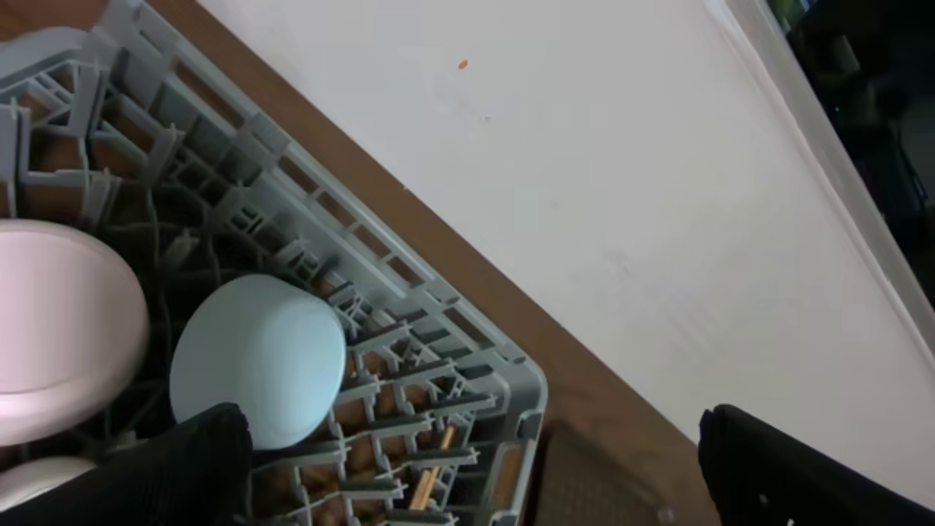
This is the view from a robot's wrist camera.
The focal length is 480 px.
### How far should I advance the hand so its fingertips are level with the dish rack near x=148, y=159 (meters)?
I'd say 0.270m.

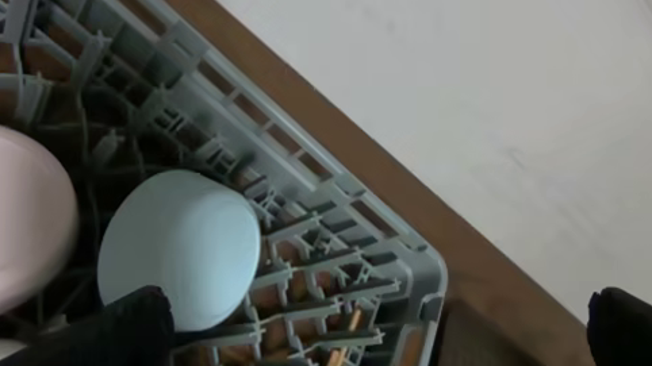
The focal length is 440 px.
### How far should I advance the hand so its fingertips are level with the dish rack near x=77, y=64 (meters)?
I'd say 0.263m.

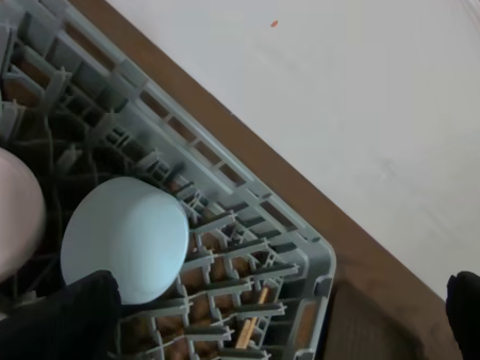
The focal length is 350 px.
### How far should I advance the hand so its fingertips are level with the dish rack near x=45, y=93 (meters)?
I'd say 0.266m.

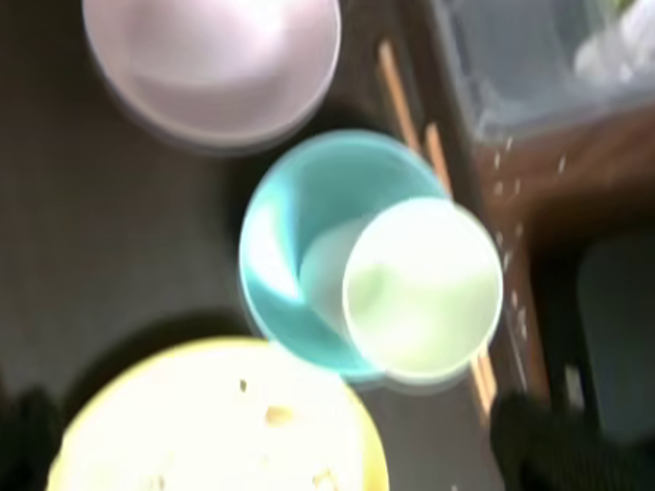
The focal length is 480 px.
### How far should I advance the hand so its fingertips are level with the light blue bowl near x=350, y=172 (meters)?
I'd say 0.168m.

